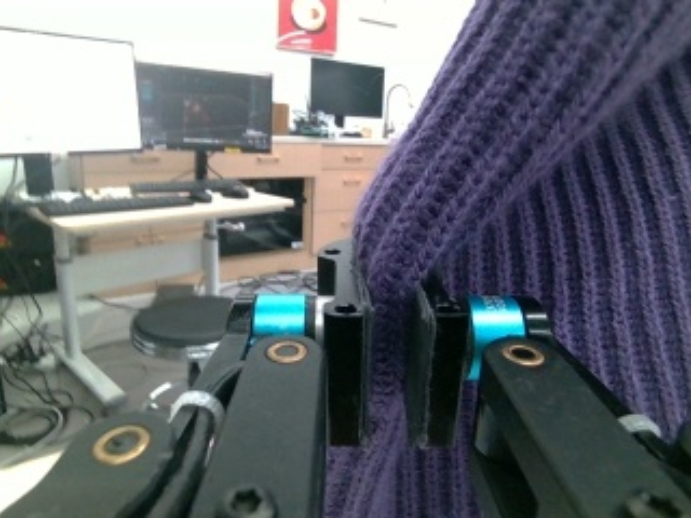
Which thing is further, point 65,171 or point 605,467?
point 65,171

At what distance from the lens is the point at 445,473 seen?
10.8 cm

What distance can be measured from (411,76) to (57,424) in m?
3.479

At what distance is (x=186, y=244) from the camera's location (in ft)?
6.573

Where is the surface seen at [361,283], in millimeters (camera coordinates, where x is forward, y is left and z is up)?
(95, -3, -5)

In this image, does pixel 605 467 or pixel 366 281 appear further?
pixel 366 281

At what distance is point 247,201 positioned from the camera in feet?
5.565

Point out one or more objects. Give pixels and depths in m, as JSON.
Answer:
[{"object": "hat", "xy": [605, 236], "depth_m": 0.111}]

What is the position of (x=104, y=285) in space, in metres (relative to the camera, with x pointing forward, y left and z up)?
(1.787, 0.937, -0.105)

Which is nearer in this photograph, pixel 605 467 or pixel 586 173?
pixel 605 467

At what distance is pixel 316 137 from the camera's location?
120.45 inches

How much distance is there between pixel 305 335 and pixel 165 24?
3.159m

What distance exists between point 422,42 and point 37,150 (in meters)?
3.262

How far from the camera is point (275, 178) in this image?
9.241 ft

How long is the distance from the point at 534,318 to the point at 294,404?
47 millimetres

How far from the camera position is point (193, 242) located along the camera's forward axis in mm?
2023

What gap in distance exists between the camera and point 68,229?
1.200m

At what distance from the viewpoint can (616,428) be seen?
0.058 m
